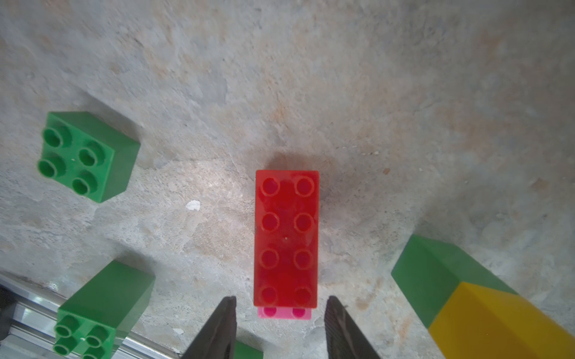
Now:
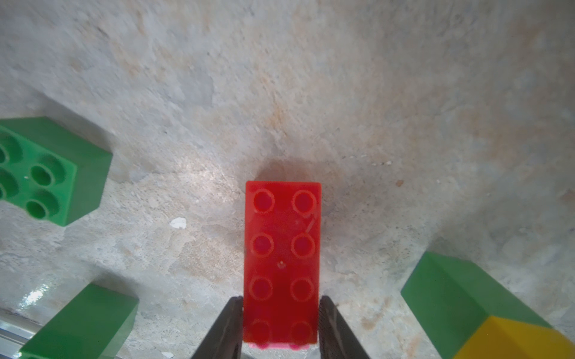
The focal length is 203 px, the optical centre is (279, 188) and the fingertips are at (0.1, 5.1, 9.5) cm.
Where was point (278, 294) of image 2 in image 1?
[283, 264]
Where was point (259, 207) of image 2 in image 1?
[267, 191]
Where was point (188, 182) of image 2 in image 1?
[203, 168]
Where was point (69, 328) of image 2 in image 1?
[91, 301]
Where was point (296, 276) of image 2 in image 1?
[298, 248]
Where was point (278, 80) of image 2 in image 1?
[281, 81]
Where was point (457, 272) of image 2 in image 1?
[442, 254]
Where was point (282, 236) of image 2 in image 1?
[286, 215]
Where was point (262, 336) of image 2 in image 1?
[271, 299]
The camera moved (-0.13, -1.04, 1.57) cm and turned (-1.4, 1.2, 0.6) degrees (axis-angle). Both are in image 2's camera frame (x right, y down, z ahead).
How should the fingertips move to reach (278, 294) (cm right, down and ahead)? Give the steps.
Match in image 1: (283, 264)
Lens distortion: small
Corrected for the turn = (283, 264) rotated by (1.4, -1.2, -0.6) degrees = (279, 258)
Disparity in y = 258 - 294 = -36 px
Pixels from centre = 258 - 188 = 70 px
Depth = (focal length * move down - pixels from centre * move ahead) / disparity = (203 * (-1.04) - 70 * 1.57) / (-36) = (-211.12 - 109.9) / (-36) = -321.02 / (-36) = 8.9 cm
Right of the camera: about 0.0 cm
Down from the camera: about 4.3 cm
From the fingertips = (right, down, depth) - fingertips = (0.0, 4.3, 8.9) - (0.1, 5.1, 9.5) = (-0.1, -0.8, -0.6) cm
If I closed now, would that point be between the fingertips? yes
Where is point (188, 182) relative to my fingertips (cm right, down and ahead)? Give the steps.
Match in image 1: (203, 168)
Lens distortion: small
Corrected for the turn = (203, 168) rotated by (1.4, -1.2, -0.6) degrees = (198, 164)
Disparity in y = 164 - 182 = -18 px
Pixels from centre = 164 - 188 = -24 px
Depth = (focal length * move down - pixels from centre * move ahead) / disparity = (203 * (-1.04) - (-24) * 1.57) / (-18) = (-211.12 - (-37.68)) / (-18) = -173.44 / (-18) = 9.6 cm
Right of the camera = (x - centre x) * depth / focal length = (188 - 279) * 9.6 / 203 = -4.3 cm
Down from the camera = (y - centre y) * depth / focal length = (182 - 188) * 9.6 / 203 = -0.3 cm
From the fingertips = (right, down, depth) - fingertips = (-4.3, -0.3, 9.6) - (0.1, 5.1, 9.5) = (-4.4, -5.4, 0.1) cm
If I closed now, would that point be between the fingertips? no
